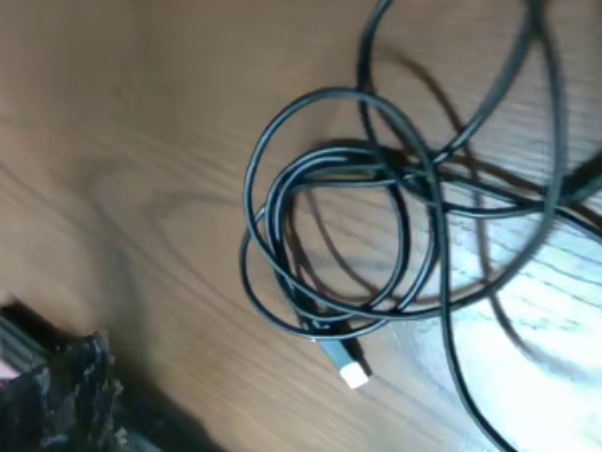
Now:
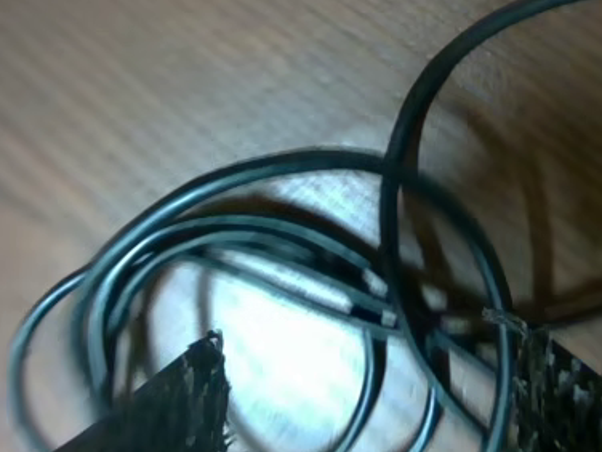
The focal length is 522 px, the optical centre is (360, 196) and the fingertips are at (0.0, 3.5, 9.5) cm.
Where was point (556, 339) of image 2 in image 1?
[468, 148]
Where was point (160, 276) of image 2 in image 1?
[292, 204]
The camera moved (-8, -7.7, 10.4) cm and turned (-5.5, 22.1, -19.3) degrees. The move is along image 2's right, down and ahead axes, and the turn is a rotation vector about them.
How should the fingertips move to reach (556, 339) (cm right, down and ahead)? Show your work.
Match in image 1: (468, 148)
Lens distortion: small
Without the rotation = (468, 148) rotated by (5.5, -22.1, 19.3) degrees = (286, 103)
Parallax in x = 286 - 556 = -270 px
Pixels from centre = 286 - 360 = -74 px
Depth = (focal length * move right - pixels from centre * move ahead) / parallax = (522 * (-8) - (-74) * 10.4) / (-270) = (-4176 - (-769.6)) / (-270) = -3406.4 / (-270) = 12.6 cm
Right of the camera = (x - centre x) * depth / focal length = (556 - 360) * 12.6 / 522 = 4.7 cm
Down from the camera = (y - centre y) * depth / focal length = (339 - 196) * 12.6 / 522 = 3.5 cm
From the fingertips = (right, down, depth) - fingertips = (4.7, 3.5, 12.6) - (0.0, 3.5, 9.5) = (4.7, 0.0, 3.1) cm
If I closed now, would that point be between the fingertips? no
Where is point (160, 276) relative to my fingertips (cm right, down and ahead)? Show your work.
Match in image 1: (292, 204)
Lens distortion: small
Without the rotation = (292, 204) rotated by (5.5, -22.1, 19.3) degrees = (78, 88)
Parallax in y = 88 - 276 = -188 px
Pixels from centre = 88 - 196 = -108 px
Depth = (focal length * move down - pixels from centre * move ahead) / parallax = (522 * (-7.7) - (-108) * 10.4) / (-188) = (-4019.4 - (-1123.2)) / (-188) = -2896.2 / (-188) = 15.4 cm
Right of the camera = (x - centre x) * depth / focal length = (160 - 360) * 15.4 / 522 = -5.9 cm
Down from the camera = (y - centre y) * depth / focal length = (276 - 196) * 15.4 / 522 = 2.4 cm
From the fingertips = (right, down, depth) - fingertips = (-5.9, 2.4, 15.4) - (0.0, 3.5, 9.5) = (-5.9, -1.1, 5.9) cm
If I closed now, would that point be between the fingertips? no
